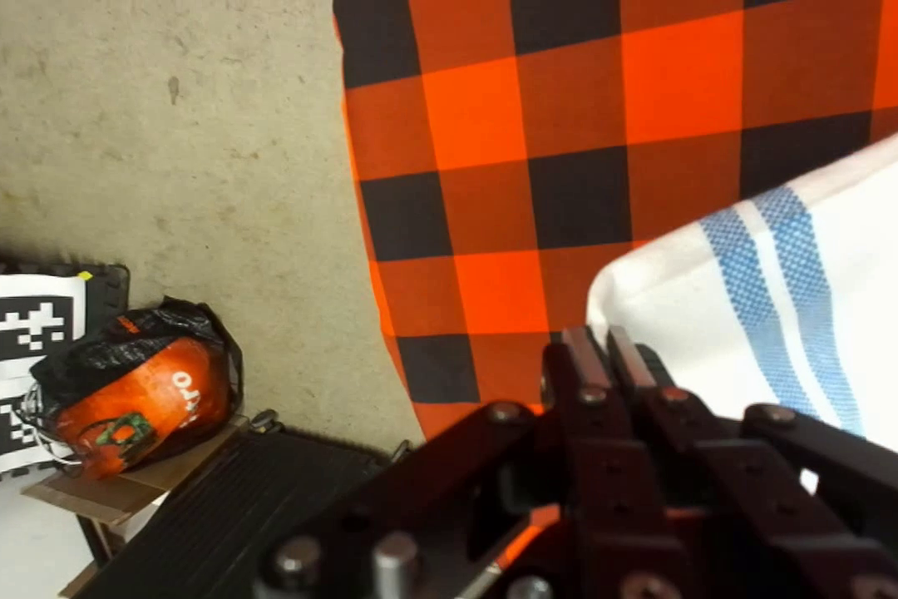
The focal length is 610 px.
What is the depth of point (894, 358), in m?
0.203
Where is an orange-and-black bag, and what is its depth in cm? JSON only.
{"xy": [156, 391], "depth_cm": 124.0}
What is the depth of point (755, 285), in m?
0.186
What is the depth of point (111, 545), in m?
1.344
